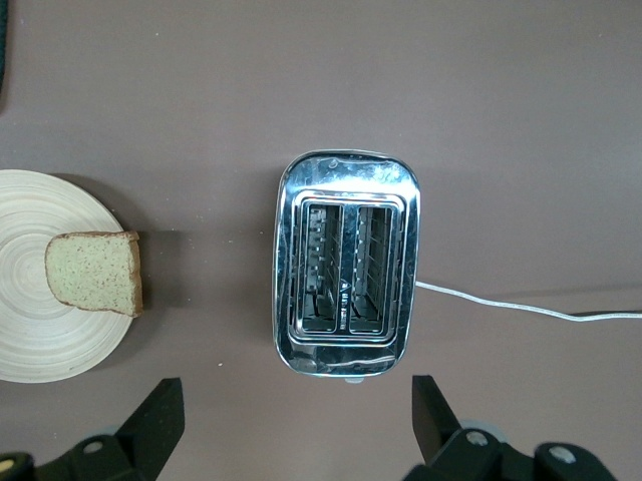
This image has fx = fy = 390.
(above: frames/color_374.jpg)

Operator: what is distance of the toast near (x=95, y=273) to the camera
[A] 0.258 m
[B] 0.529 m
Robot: [B] 0.529 m
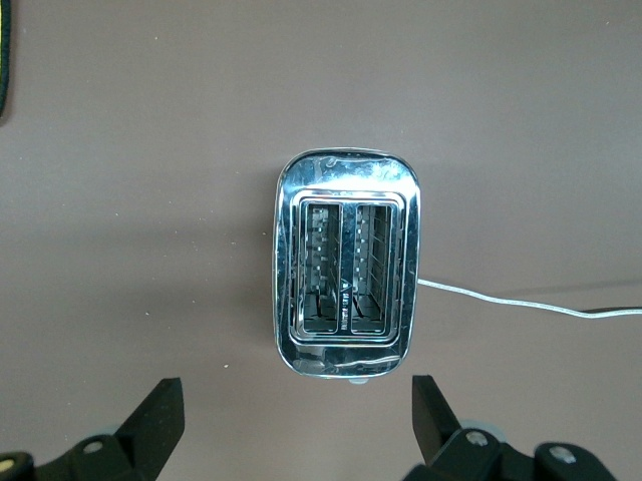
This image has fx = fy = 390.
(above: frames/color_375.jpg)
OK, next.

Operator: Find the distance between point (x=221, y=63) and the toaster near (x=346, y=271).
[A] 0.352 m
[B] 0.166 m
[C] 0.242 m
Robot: [A] 0.352 m
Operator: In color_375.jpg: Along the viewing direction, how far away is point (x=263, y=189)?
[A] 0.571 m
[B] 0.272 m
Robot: [A] 0.571 m
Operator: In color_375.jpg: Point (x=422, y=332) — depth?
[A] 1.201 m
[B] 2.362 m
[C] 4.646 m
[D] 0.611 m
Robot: [D] 0.611 m
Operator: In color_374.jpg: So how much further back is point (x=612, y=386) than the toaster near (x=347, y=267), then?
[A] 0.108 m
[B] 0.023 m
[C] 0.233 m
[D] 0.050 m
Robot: [C] 0.233 m
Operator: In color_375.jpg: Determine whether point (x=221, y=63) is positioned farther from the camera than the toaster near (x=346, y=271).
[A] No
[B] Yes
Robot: [B] Yes
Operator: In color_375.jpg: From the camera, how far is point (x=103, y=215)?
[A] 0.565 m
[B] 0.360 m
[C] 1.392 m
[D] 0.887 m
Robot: [A] 0.565 m
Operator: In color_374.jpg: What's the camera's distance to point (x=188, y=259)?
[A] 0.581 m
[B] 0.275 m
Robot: [A] 0.581 m
